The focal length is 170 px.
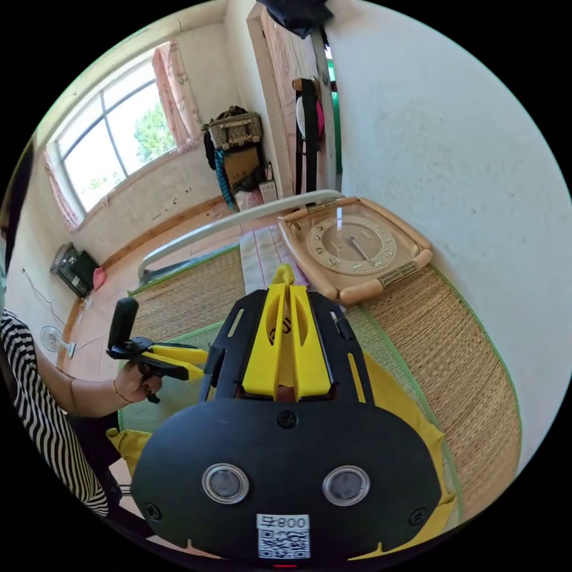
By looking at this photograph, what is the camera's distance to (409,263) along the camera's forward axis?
1.277ft

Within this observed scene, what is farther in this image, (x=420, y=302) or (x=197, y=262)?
(x=197, y=262)

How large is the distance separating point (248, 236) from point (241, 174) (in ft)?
5.510

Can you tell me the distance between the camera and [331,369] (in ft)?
0.215

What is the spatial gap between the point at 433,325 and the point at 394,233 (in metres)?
0.346

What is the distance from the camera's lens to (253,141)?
4.568ft

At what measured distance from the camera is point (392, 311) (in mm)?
405

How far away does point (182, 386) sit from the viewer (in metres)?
0.367

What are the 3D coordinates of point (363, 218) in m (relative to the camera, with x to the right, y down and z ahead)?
(0.300, -0.287, 0.594)

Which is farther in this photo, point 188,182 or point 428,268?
point 188,182

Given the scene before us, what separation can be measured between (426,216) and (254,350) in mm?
634

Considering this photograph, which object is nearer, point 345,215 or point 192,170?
point 345,215

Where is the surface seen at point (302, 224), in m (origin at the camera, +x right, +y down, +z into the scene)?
(0.056, -0.247, 0.599)

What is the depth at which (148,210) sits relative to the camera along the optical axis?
2.105 metres

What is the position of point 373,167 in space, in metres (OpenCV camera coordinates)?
(0.340, -0.486, 0.504)

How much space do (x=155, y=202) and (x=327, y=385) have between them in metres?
3.402

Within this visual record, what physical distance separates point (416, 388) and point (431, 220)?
49.5 cm

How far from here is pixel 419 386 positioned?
0.278m

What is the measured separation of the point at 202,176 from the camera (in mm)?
2111

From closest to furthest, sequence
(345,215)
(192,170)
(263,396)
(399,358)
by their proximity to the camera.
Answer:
(263,396) → (399,358) → (345,215) → (192,170)

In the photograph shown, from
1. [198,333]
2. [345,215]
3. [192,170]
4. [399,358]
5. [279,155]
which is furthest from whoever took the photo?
[192,170]

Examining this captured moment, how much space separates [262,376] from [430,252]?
23.25 inches

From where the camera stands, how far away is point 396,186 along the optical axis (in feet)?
1.512
